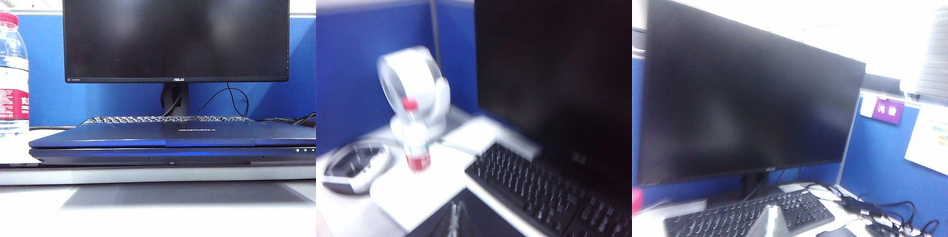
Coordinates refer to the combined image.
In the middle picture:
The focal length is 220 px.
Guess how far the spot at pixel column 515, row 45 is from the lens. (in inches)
18.7 in.

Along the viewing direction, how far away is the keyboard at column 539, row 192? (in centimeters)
55.1 cm.

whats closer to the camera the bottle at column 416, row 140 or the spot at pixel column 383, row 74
The bottle at column 416, row 140.

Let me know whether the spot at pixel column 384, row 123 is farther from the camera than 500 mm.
Yes.

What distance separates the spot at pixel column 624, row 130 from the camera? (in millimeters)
396 mm.

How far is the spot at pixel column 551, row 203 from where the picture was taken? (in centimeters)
52.8 cm.

